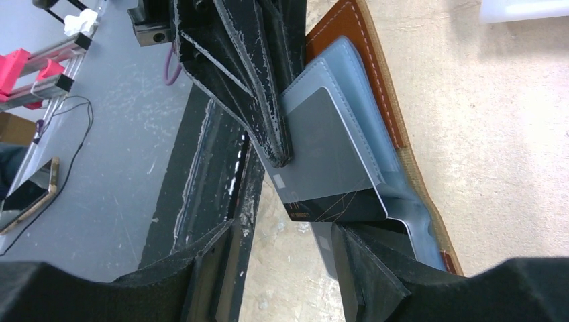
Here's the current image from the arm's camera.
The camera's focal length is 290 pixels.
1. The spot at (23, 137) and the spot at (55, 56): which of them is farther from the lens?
The spot at (23, 137)
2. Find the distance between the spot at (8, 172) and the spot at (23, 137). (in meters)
1.167 m
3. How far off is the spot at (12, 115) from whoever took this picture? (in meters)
1.640 m
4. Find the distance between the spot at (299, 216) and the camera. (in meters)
0.160 m
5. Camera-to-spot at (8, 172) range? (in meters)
0.774 m
